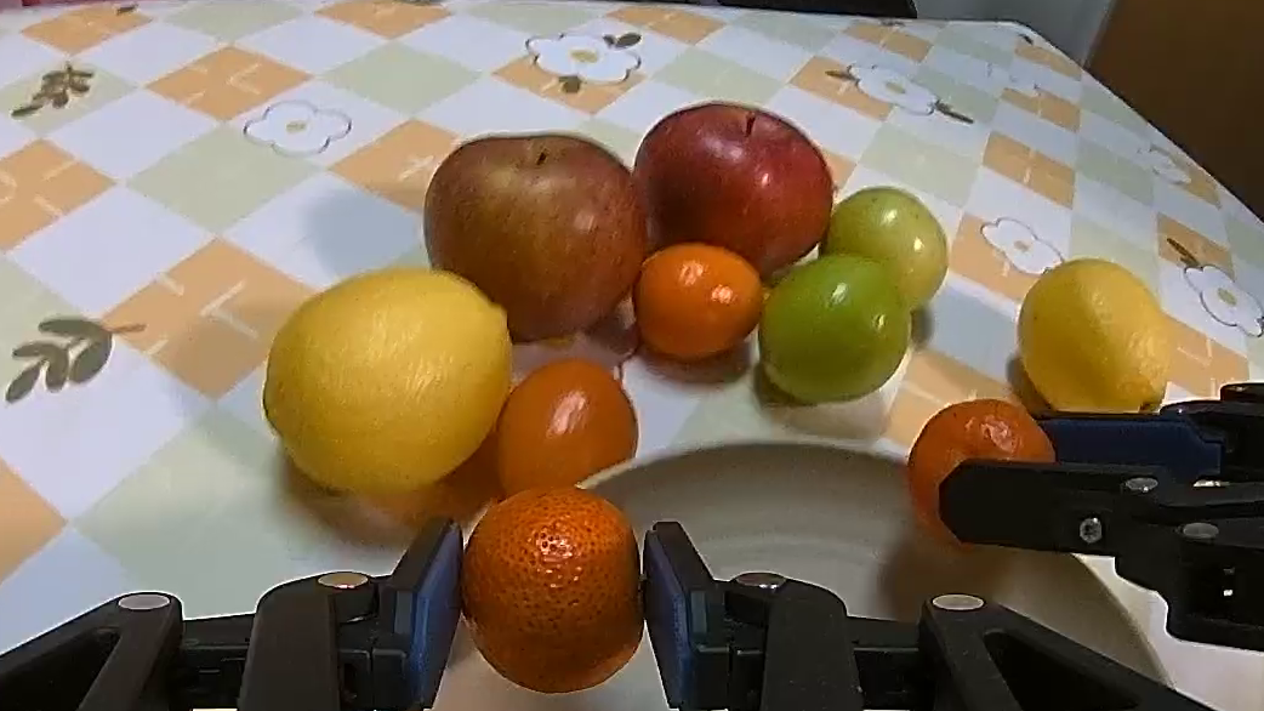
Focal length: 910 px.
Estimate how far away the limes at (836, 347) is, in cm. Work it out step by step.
Physical size ~ 4.5 cm
Edge pixels: (830, 256), (840, 405)
Size in pixels = sqrt((840 - 830)**2 + (405 - 256)**2) = 149 px
Depth = focal length * physical size / size in pixels = 910 * 4.5 / 149 = 27.5 cm
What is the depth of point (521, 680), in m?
0.146
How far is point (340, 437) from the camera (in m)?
0.203
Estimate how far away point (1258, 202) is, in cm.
75.9
